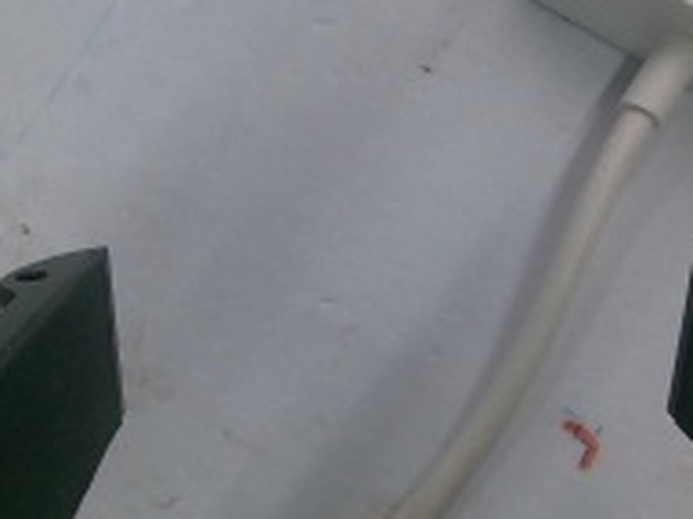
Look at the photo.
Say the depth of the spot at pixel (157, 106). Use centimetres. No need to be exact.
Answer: 19
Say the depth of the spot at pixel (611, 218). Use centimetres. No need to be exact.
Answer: 18
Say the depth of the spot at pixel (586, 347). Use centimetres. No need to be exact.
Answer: 18
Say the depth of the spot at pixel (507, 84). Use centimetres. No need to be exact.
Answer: 19
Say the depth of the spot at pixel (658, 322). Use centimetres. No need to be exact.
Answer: 18
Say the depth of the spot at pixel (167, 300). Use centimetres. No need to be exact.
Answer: 18
